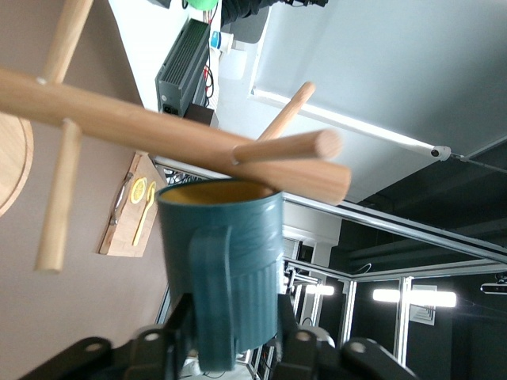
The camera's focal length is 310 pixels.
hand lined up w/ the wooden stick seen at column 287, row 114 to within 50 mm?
Nope
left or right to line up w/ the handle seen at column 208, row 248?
Left
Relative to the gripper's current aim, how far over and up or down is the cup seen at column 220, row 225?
Left by 7 mm / up by 48 mm
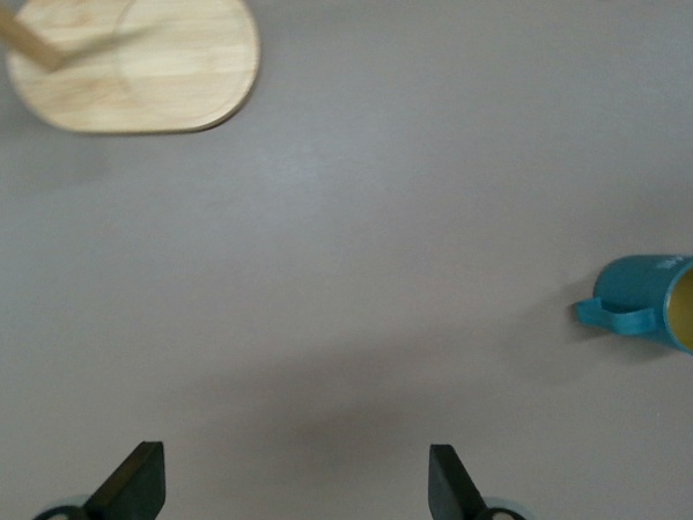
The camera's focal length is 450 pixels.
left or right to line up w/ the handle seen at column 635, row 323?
Right
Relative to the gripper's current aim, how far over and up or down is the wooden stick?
Left by 226 mm / up by 234 mm
